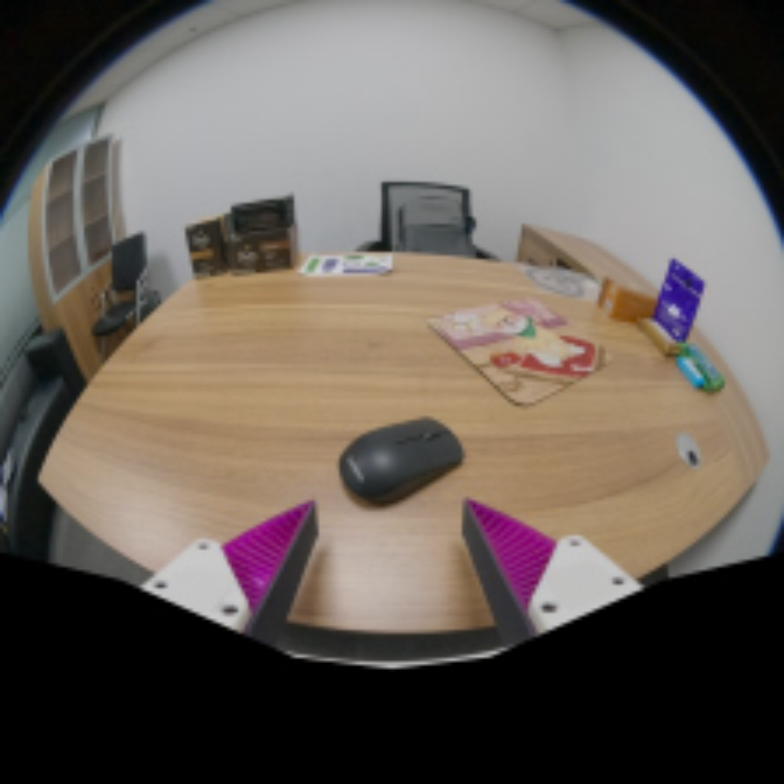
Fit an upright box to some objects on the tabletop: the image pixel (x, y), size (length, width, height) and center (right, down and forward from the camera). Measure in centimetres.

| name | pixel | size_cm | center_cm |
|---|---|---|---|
| black computer mouse | [390, 463] | [10.0, 5.2, 3.5] | [0.9, 5.8, 24.9] |

